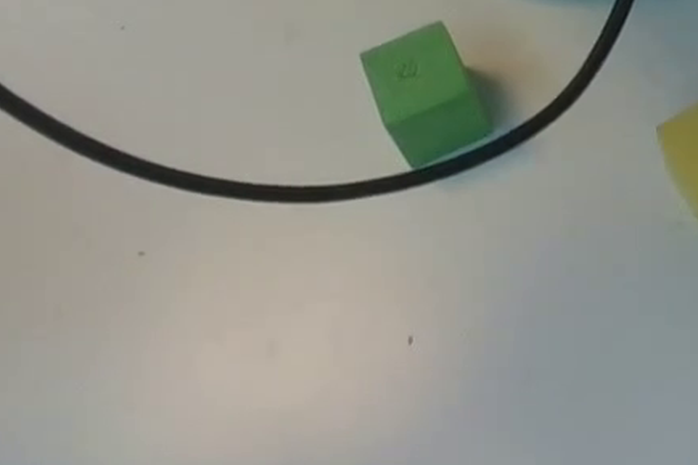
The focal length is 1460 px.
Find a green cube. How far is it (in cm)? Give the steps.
Location: (422, 86)
Opposite edges: (399, 39), (451, 153)
Size in pixels = √((451 − 399)² + (153 − 39)²) = 125 px
Actual size ≈ 4.9 cm
Depth = focal length × actual size ÷ size in pixels = 1460 × 4.9 ÷ 125 = 57.2 cm
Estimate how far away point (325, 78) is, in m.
0.60
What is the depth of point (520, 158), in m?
0.56
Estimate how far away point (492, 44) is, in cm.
59.2
